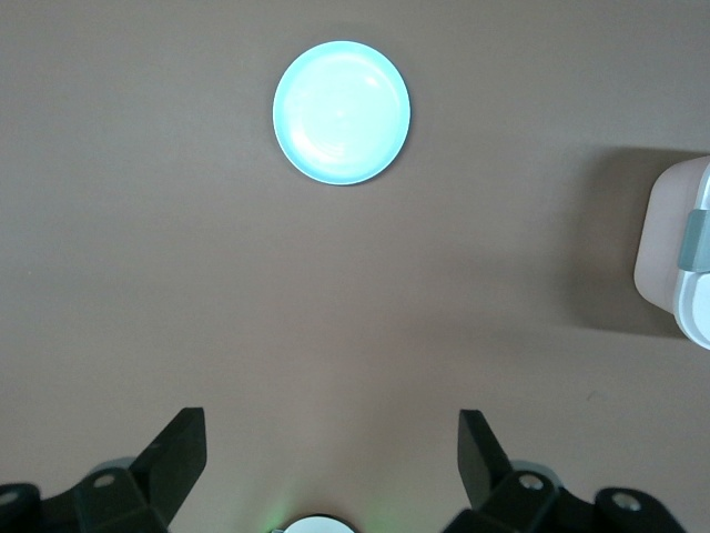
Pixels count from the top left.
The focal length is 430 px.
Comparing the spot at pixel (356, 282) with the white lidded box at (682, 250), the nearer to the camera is the white lidded box at (682, 250).
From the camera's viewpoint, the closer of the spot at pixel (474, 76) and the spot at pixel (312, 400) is the spot at pixel (474, 76).
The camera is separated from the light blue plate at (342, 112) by 58.5 cm.
